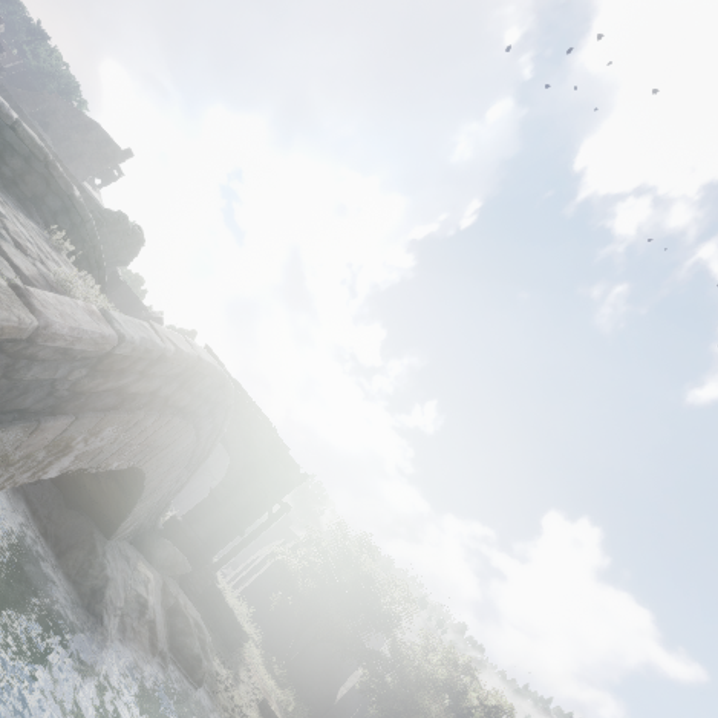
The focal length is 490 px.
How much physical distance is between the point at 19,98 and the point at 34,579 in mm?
75226

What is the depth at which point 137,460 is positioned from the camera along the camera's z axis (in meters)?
6.01

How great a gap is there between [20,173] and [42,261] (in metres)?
2.17

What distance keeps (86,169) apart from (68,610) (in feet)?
245

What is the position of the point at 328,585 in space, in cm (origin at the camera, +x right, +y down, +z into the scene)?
(-203, 1366, 2872)

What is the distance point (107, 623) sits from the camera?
8680 mm

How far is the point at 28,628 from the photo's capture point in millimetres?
7850

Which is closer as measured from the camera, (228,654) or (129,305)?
(228,654)

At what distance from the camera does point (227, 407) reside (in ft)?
24.2

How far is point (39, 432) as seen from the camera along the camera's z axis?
3416 millimetres

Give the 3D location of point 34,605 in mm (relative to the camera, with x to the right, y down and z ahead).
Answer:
(-5733, 4337, 7985)

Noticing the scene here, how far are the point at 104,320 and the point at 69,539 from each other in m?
8.06

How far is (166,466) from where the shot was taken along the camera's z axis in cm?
763

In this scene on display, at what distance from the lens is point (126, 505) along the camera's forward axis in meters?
8.70

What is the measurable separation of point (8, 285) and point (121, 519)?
310 inches

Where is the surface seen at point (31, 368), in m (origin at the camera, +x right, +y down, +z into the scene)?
(-1.97, 0.06, 2.78)

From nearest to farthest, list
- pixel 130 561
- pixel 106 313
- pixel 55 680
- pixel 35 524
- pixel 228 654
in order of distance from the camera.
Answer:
pixel 106 313 → pixel 55 680 → pixel 35 524 → pixel 130 561 → pixel 228 654

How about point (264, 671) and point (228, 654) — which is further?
point (264, 671)

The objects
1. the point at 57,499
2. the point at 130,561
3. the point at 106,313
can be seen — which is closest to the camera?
the point at 106,313

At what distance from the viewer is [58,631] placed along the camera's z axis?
8107 millimetres

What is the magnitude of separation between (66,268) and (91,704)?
28.4 feet

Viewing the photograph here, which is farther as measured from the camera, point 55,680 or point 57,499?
point 57,499

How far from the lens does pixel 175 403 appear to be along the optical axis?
17.6 ft
